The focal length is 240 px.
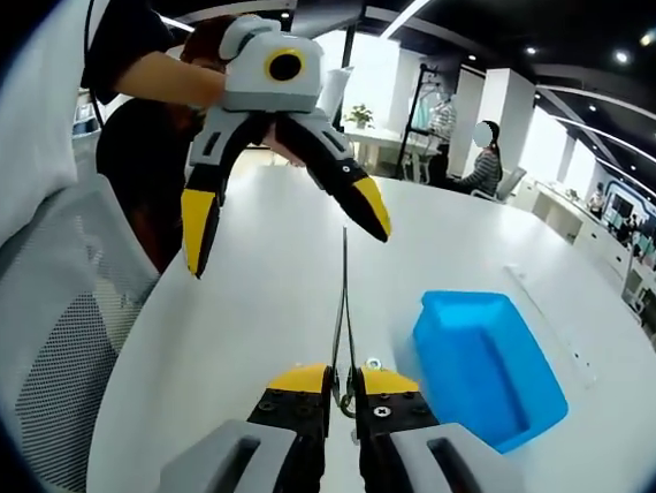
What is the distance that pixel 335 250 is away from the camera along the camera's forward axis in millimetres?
360

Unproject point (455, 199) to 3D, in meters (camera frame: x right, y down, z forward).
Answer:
(0.397, -0.151, 0.682)

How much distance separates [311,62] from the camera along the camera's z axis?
0.449 ft

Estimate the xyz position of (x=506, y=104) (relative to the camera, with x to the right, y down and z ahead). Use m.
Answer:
(2.774, -2.335, 2.584)

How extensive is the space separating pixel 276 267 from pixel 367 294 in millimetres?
120

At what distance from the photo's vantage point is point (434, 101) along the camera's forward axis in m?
1.542

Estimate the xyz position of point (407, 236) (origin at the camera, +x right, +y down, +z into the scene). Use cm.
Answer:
(14.5, -1.9, 42.7)

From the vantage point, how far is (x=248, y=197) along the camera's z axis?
49.3 centimetres

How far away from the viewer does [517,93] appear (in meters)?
2.443

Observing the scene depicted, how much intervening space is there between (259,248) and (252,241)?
0.022 metres

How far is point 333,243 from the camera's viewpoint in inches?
14.81

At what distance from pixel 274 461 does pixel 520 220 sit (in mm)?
956

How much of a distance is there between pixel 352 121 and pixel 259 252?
303.9cm

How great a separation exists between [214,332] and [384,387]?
189 millimetres

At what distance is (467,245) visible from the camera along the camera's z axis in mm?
432

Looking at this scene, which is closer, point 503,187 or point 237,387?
point 237,387

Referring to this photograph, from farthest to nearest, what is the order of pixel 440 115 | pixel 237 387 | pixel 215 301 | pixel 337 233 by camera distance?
1. pixel 440 115
2. pixel 337 233
3. pixel 215 301
4. pixel 237 387

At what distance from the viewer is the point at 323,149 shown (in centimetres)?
17.7

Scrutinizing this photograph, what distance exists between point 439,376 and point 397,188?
0.587 metres

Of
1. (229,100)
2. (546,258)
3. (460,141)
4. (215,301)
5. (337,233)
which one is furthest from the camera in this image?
(460,141)

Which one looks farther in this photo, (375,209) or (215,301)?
(215,301)

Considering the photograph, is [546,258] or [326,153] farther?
[546,258]

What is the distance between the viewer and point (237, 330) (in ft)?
0.718
